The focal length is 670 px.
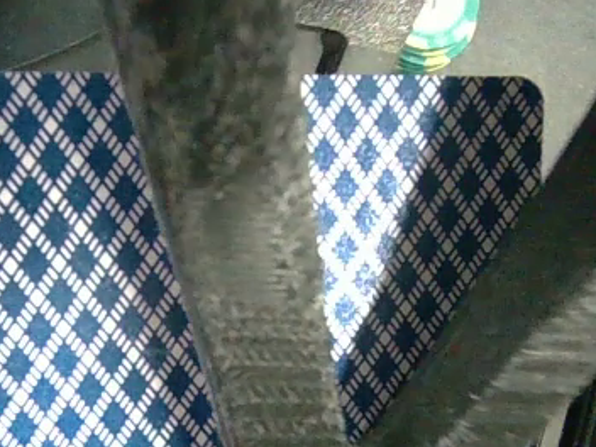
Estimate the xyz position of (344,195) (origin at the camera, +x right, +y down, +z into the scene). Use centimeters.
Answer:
(0.5, -0.3, 6.8)

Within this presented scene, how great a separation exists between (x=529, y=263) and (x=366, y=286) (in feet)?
0.054

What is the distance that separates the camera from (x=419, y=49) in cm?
24.5

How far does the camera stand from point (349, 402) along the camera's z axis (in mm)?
67

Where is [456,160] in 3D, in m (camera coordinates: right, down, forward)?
(0.016, -0.006, 0.070)

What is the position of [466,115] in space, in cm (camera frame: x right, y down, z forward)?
(1.7, -1.1, 7.0)

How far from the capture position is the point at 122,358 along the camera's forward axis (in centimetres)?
6.3

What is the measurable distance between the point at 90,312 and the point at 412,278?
0.033 metres

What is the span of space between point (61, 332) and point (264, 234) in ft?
0.090

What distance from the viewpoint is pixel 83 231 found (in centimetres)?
6.1

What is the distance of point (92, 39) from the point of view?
248mm

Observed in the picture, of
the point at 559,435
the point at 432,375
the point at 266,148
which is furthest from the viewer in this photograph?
the point at 559,435

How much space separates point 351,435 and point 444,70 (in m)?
0.226

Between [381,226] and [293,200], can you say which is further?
[381,226]

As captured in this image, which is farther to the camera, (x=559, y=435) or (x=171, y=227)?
(x=559, y=435)

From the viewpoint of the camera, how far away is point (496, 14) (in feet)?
0.913

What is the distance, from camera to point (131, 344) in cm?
6.3

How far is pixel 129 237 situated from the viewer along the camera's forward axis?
0.062m

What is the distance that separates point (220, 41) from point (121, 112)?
26 mm

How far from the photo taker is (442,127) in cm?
6.9

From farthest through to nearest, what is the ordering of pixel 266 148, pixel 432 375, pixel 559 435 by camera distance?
pixel 559 435 → pixel 432 375 → pixel 266 148
